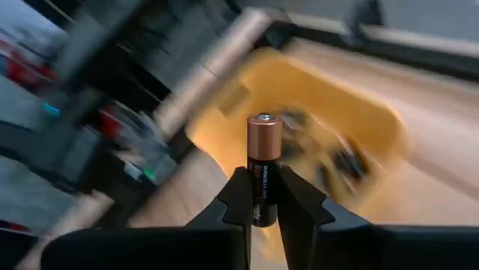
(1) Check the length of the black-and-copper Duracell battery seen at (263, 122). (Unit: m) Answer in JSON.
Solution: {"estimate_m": 0.05}
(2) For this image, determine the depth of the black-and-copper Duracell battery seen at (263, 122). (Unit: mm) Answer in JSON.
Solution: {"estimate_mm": 92}
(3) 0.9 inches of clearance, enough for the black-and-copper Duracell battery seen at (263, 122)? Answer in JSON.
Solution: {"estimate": true}
